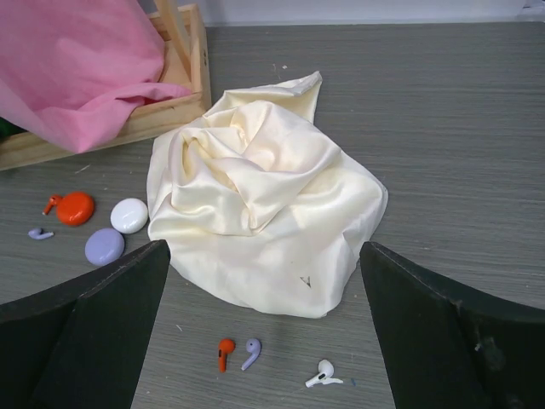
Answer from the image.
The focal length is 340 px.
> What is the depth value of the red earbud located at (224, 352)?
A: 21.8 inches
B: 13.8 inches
B: 13.8 inches
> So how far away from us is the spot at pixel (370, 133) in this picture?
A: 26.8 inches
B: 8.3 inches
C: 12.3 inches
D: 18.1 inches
D: 18.1 inches
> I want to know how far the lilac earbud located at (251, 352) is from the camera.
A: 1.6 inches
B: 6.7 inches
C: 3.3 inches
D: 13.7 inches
D: 13.7 inches
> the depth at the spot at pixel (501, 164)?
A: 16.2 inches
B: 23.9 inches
A: 16.2 inches
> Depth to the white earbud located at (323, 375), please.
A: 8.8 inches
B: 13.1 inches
B: 13.1 inches
